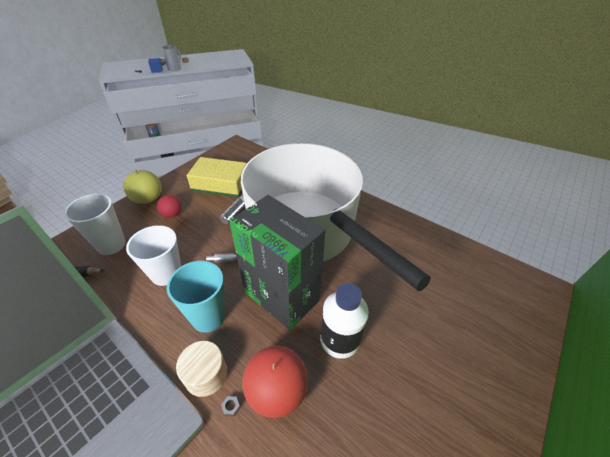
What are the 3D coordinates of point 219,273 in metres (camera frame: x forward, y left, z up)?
(0.432, 0.114, -0.060)

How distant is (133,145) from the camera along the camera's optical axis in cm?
184.7

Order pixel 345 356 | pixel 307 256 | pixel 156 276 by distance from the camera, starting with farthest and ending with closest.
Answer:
pixel 156 276, pixel 345 356, pixel 307 256

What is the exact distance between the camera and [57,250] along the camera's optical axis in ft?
1.36

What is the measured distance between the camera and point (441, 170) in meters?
2.35

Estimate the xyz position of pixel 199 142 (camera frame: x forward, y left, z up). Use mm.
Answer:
(1930, 626, 510)

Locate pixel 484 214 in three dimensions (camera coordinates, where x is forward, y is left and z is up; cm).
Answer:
(202.3, -111.4, 8.8)

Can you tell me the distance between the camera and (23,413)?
1.242 feet

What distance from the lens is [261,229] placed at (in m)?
0.39

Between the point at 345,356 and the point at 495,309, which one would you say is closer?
the point at 345,356

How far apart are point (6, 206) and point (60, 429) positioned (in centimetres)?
223.8

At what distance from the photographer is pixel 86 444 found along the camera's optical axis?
35.9 centimetres

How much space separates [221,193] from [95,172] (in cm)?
207.2

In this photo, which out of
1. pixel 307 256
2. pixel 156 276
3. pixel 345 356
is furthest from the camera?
pixel 156 276

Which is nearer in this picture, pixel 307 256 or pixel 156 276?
pixel 307 256

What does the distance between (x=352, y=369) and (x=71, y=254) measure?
1.649 feet

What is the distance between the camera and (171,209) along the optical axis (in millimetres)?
602

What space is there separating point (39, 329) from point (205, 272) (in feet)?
0.68

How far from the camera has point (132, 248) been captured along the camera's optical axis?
48.6 centimetres

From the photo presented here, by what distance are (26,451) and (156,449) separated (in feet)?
0.45

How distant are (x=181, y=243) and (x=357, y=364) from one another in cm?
36.1

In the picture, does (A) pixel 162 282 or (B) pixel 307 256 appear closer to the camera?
(B) pixel 307 256

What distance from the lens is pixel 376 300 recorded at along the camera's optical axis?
0.51 m
